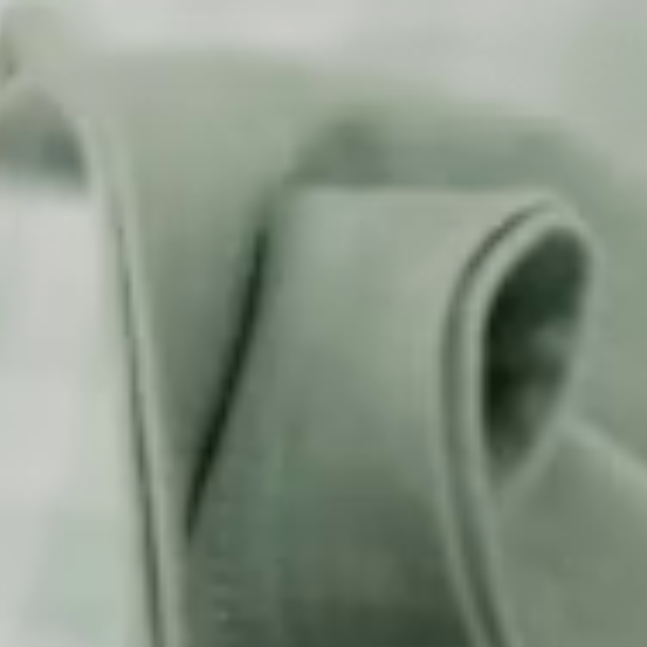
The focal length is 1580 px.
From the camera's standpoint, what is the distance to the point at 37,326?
1.774 feet

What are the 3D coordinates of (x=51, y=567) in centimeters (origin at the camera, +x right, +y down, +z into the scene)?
(-8.9, 7.9, 50.7)

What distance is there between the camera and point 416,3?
0.483m

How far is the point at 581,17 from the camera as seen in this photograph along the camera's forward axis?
0.449m

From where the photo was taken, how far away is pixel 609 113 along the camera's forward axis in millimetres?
433

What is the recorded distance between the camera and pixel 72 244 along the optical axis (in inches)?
21.29

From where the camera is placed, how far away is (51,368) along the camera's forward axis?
531 mm

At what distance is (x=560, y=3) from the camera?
0.454 meters

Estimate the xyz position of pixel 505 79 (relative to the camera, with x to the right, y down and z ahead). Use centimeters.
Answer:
(5.0, -6.6, 45.5)

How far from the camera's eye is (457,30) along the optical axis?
1.542 feet

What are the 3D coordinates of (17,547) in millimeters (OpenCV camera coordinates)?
(-102, 74, 519)

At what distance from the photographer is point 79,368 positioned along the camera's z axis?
52.3 cm
